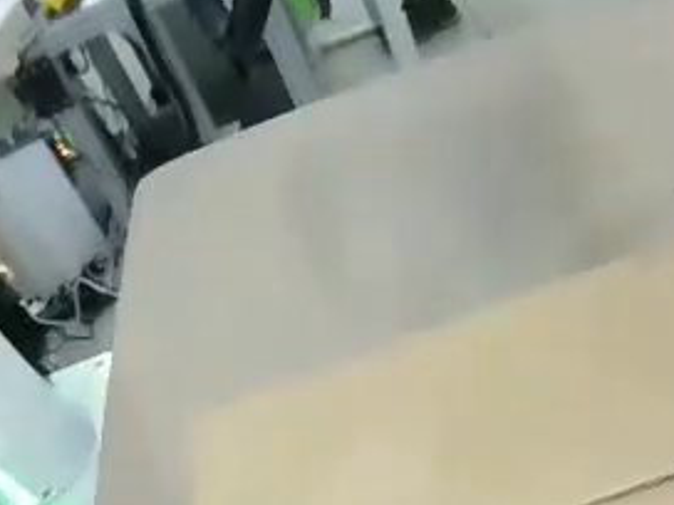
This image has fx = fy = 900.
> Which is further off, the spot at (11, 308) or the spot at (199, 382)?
the spot at (11, 308)
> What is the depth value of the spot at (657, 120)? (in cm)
63.9 cm
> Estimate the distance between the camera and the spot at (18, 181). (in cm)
216.9 cm
